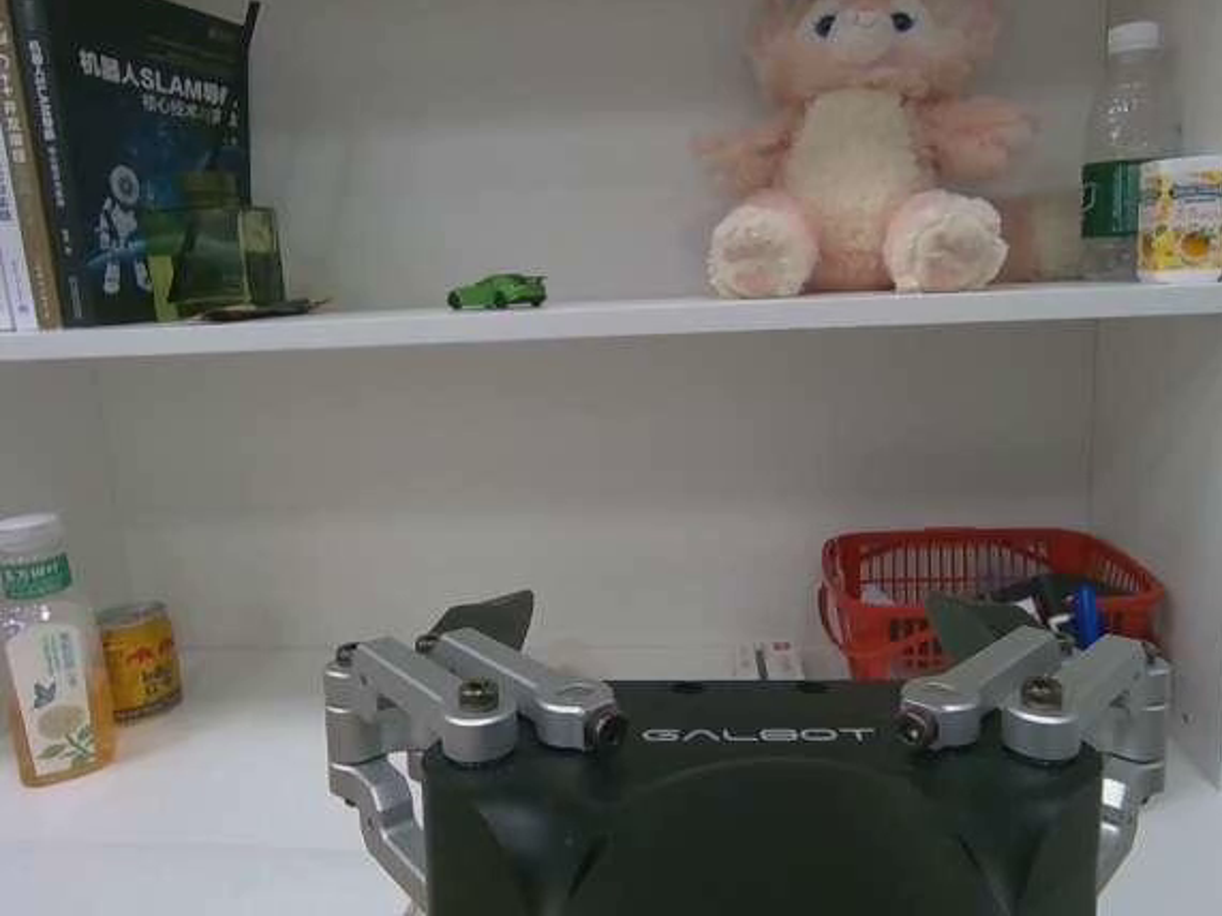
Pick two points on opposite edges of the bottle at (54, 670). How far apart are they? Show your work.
True span ≈ 20.6 cm
Opposite edges: (34, 514), (69, 778)
Span in pixels = sqrt((69 - 34)^2 + (778 - 514)^2) = 266 px
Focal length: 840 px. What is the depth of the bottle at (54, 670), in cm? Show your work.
Depth = focal length * true span / span in pixels = 840 * 20.6 / 266 = 65.1 cm
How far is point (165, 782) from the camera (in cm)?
63.8
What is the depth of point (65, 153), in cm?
60.4
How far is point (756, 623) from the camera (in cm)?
82.3
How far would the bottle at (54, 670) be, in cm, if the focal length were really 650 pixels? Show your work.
Depth = focal length * true span / span in pixels = 650 * 20.6 / 266 = 50.3 cm
